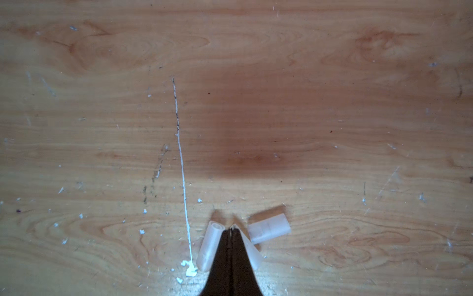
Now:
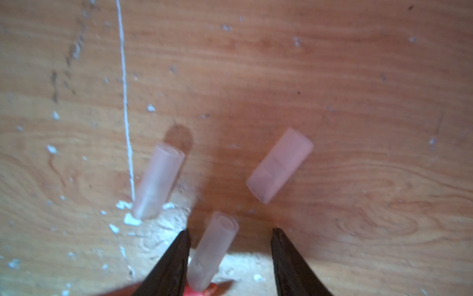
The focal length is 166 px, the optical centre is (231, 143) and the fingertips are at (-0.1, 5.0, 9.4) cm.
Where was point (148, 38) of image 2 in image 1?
[196, 162]
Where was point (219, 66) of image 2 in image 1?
[235, 173]
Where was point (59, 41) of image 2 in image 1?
[148, 170]
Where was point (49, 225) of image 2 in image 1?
[138, 283]
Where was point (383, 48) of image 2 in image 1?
[322, 152]
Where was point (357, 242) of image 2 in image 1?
[335, 270]
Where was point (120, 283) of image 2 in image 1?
out of view
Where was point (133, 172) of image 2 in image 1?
[190, 240]
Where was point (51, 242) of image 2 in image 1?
[138, 294]
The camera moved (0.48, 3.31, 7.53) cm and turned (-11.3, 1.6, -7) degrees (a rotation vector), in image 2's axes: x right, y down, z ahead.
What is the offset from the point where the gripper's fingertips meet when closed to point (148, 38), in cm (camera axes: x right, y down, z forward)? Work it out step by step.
Match in image 1: (196, 162)
Lens distortion: small, but non-square pixels can throw off triangulation
Depth by eye ≈ 8.7 cm
Right of the camera ≈ -4.3 cm
Down from the camera ≈ -5.2 cm
From the fingertips = (right, down, depth) - fingertips = (-4.3, -5.2, 8.7) - (-0.1, 5.0, 9.4) = (-4.2, -10.2, -0.7) cm
If I closed now, would that point be between the fingertips? no
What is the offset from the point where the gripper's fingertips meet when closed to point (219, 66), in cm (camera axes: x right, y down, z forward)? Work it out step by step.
Match in image 1: (235, 173)
Lens distortion: small, but non-square pixels can throw off triangulation
Depth by eye ≈ 8.8 cm
Right of the camera ≈ -0.6 cm
Down from the camera ≈ -3.8 cm
From the fingertips = (right, down, depth) - fingertips = (-0.6, -3.8, 8.8) - (-0.1, 5.0, 9.4) = (-0.5, -8.8, -0.6) cm
If I closed now, would that point be between the fingertips? no
